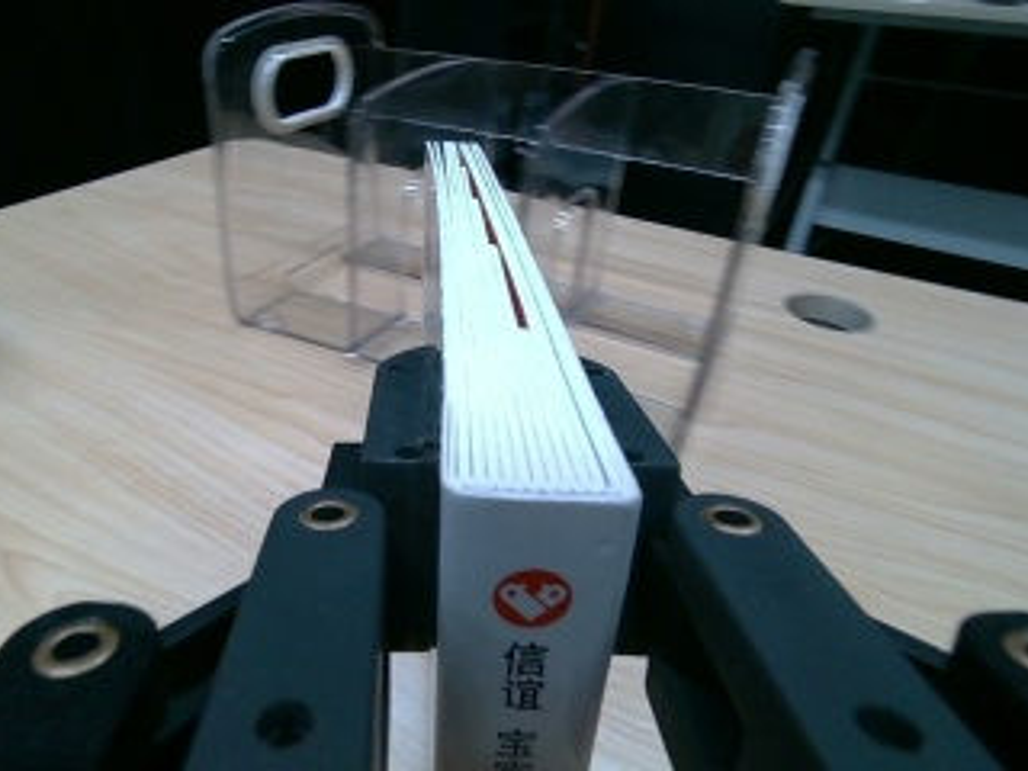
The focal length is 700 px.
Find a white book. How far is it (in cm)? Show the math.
Position in the image: (522, 399)
Edge pixels: (443, 457), (623, 454)
Apparent span = √((623 − 443)² + (457 − 454)²) = 180 px
Real span ≈ 1.9 cm
Depth = focal length × real span / apparent span = 700 × 1.9 / 180 = 7.4 cm
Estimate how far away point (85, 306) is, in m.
0.396
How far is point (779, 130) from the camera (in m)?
0.230
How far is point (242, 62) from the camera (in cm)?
32.6
